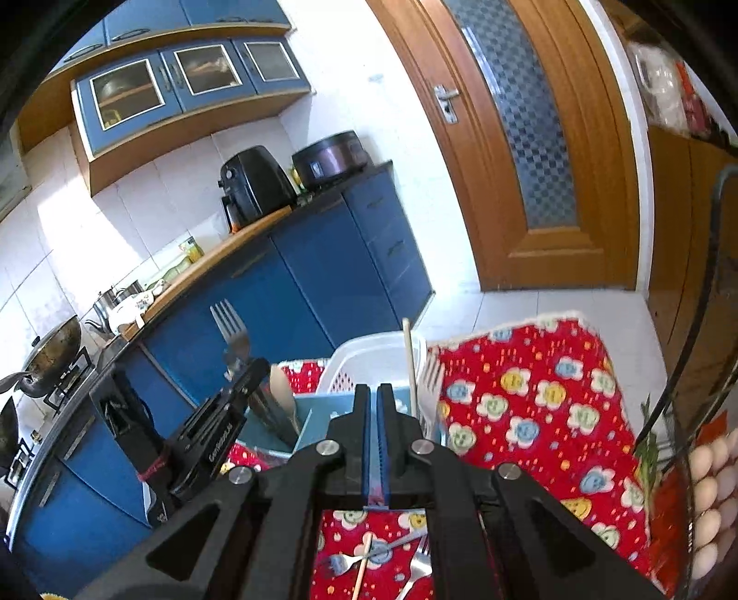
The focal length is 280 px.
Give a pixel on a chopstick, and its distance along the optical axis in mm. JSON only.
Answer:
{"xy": [366, 559], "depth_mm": 206}

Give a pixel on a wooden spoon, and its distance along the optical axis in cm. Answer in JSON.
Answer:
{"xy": [282, 393], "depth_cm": 26.1}

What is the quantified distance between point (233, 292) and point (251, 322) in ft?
0.327

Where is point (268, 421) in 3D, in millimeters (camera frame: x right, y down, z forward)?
(-102, 101, 260)

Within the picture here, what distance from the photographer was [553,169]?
2.802ft

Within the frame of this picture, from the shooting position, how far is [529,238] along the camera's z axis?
1.102 meters

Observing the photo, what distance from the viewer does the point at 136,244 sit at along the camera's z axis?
0.792 meters

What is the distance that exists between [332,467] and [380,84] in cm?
140.4

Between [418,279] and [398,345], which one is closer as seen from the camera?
[398,345]

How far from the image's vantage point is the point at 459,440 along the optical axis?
0.295 metres

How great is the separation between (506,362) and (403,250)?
3.550 feet

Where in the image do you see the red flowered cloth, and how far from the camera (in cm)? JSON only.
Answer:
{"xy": [531, 416], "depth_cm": 27.4}

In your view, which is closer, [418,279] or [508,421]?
[508,421]

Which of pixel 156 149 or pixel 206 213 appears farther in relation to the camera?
pixel 206 213

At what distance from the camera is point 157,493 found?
123mm

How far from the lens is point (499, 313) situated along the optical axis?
1.262 meters

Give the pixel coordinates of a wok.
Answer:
[51,356]

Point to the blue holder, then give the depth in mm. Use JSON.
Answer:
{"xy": [314, 416], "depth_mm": 257}

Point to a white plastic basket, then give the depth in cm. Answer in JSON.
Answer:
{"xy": [369, 360], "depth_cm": 38.9}

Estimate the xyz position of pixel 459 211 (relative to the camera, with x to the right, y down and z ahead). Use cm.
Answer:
(42.5, -51.9, 122.4)

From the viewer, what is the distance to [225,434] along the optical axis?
16.4 centimetres

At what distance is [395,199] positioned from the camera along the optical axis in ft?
4.217

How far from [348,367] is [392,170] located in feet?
3.843
